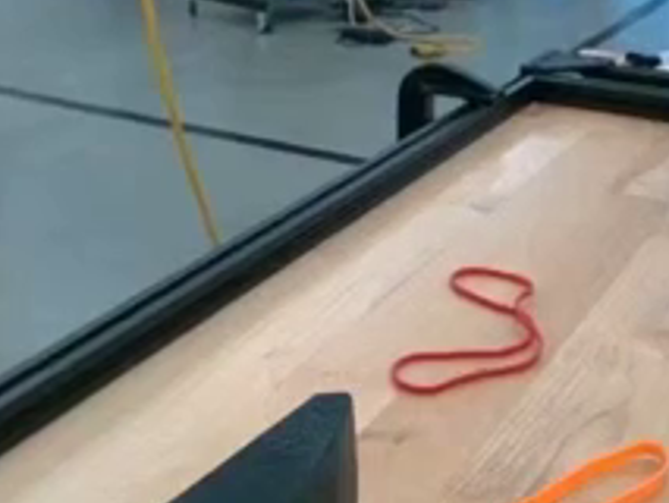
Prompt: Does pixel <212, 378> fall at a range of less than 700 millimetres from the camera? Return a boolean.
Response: true

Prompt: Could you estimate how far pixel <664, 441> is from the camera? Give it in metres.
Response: Approximately 0.388 metres.

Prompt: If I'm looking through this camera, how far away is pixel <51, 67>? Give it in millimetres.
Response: Pixel <51, 67> sits about 4345 millimetres away.

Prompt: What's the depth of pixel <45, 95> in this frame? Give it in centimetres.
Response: The depth is 398.3 centimetres.

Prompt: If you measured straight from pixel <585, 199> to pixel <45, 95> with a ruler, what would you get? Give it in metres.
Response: roughly 3.632 metres

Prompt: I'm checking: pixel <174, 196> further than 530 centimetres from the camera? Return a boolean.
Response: false

